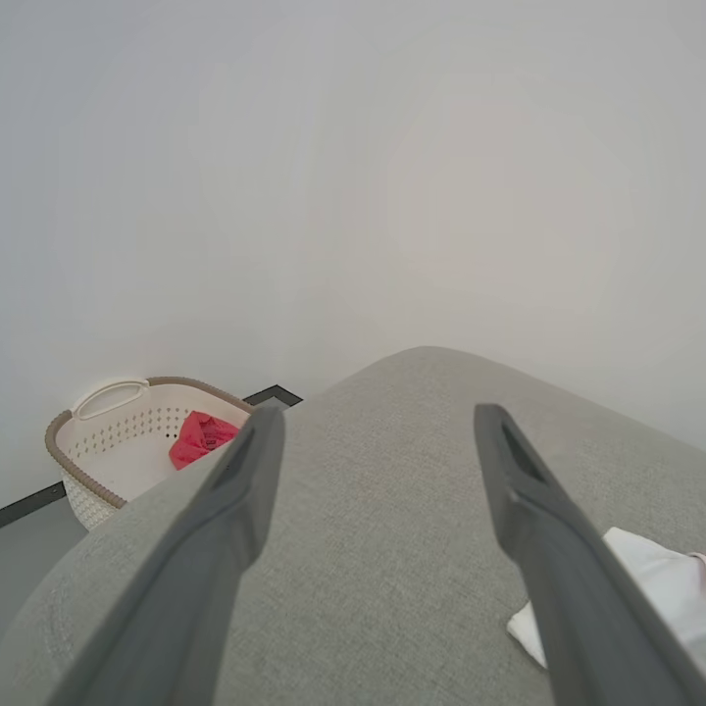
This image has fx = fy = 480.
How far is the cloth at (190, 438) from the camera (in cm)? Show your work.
Physical span ≈ 8.3 cm
Edges: (168, 451), (222, 420)
Span in pixels = √((222 − 168)² + (451 − 420)²) = 62 px
Depth = focal length × physical span ÷ span in pixels = 480 × 8.3 ÷ 62 = 64.3 cm
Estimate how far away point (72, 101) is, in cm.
48.8
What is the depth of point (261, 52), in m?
0.65
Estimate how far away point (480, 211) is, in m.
0.69
